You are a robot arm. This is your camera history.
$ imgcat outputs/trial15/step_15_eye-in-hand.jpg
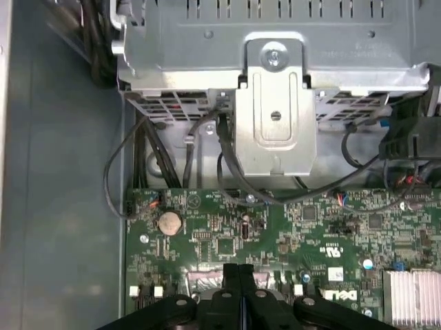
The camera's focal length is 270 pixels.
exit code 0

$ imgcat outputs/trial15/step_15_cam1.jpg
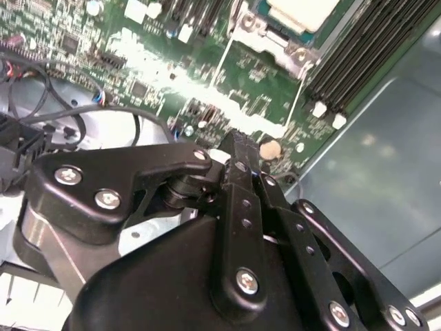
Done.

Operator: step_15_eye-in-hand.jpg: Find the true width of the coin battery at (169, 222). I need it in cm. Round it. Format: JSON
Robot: {"value_cm": 2}
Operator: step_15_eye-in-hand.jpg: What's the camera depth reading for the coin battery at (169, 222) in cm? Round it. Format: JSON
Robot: {"value_cm": 24}
